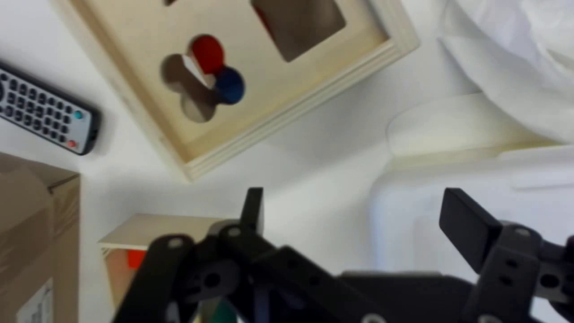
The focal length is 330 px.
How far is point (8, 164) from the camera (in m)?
0.336
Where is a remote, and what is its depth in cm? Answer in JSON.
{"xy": [60, 119], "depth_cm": 31.4}
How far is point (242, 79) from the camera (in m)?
0.172
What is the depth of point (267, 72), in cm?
16.5
